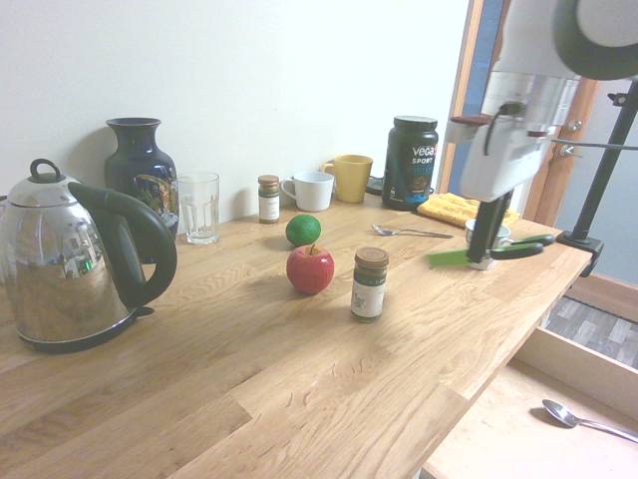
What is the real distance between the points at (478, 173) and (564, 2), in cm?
15.6
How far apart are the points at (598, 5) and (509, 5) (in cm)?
14.8
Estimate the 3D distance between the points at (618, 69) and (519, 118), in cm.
12.3
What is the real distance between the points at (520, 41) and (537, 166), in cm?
18.8
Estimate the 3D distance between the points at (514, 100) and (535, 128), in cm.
4.4
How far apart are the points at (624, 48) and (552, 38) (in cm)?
5.6
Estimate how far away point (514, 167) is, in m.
0.45
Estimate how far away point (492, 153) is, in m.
0.39
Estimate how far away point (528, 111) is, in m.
0.41
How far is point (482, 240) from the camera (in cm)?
50.3
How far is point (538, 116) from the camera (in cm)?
41.1
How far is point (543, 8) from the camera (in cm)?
37.6
